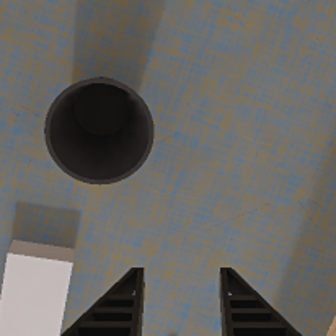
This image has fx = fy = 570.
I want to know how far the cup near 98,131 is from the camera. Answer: 43.7cm.
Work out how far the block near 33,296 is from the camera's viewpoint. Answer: 44.6cm.
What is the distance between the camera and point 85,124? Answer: 43.5cm.
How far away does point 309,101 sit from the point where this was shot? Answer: 45.1cm.
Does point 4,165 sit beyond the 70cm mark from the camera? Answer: No.
